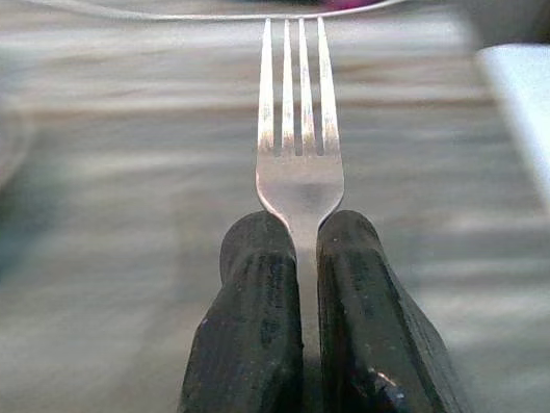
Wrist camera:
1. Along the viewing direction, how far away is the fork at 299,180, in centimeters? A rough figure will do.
11 centimeters
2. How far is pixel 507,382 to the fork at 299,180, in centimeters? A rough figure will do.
9 centimeters
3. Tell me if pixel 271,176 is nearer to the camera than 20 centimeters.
Yes
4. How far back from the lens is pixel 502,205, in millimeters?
191 millimeters
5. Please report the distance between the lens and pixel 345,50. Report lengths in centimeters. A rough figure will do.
31 centimeters
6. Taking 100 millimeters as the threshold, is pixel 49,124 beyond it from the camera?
Yes
